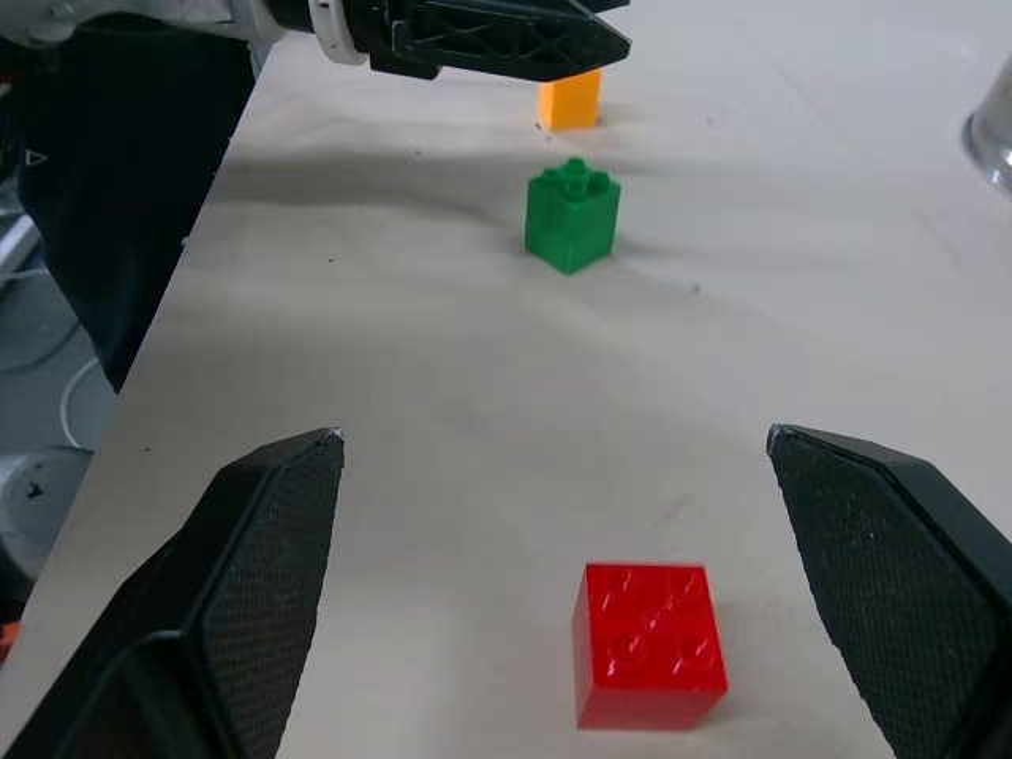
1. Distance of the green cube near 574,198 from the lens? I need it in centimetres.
27.7cm.
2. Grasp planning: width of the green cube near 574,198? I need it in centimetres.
4.2cm.
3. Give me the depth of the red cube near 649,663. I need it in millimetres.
151mm.
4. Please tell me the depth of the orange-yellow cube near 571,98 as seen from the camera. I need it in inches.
15.1in.
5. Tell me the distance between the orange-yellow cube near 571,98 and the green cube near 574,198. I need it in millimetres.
141mm.
